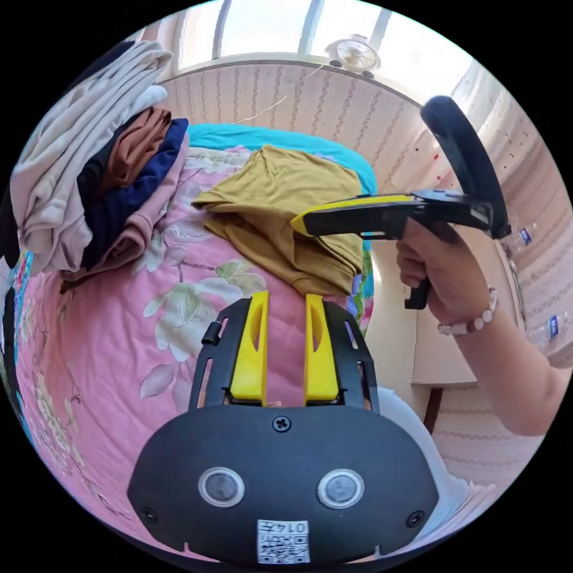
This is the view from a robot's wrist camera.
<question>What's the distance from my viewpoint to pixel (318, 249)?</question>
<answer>~22.5 centimetres</answer>
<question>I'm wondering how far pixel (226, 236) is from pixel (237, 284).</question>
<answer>~8.5 centimetres</answer>
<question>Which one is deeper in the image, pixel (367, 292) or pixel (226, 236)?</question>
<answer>pixel (367, 292)</answer>
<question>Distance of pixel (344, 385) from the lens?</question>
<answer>~6.3 centimetres</answer>
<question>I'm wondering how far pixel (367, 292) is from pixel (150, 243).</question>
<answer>~39.8 centimetres</answer>
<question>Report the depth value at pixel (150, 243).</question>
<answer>~21.6 centimetres</answer>
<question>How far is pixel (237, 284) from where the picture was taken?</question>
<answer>~21.5 centimetres</answer>
